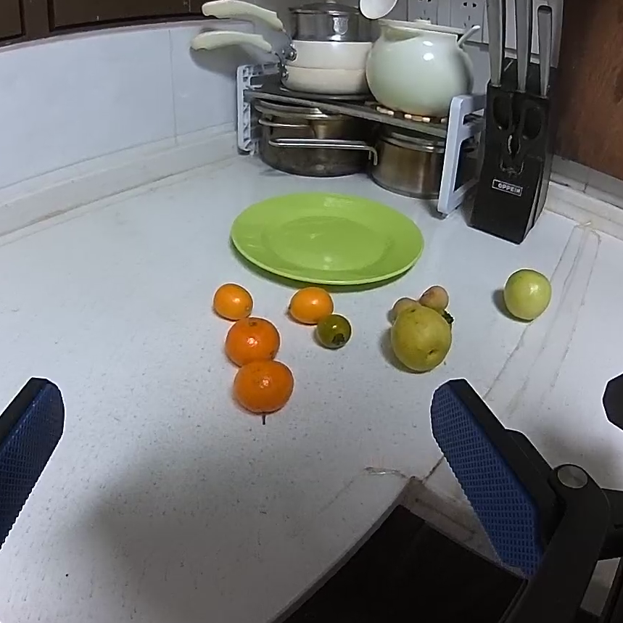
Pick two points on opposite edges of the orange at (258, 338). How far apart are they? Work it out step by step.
Physical size ≈ 4.2 cm
Edge pixels: (225, 345), (278, 334)
Apparent size = √((278 - 225)² + (345 - 334)²) = 54 px
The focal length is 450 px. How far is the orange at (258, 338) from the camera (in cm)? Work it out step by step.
Distance = focal length × physical size / apparent size = 450 × 4.2 / 54 = 35.0 cm
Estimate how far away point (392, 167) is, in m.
0.65
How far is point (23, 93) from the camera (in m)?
0.53
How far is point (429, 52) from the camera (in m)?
0.50
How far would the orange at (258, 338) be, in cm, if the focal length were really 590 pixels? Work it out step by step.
Distance = focal length × physical size / apparent size = 590 × 4.2 / 54 = 45.9 cm
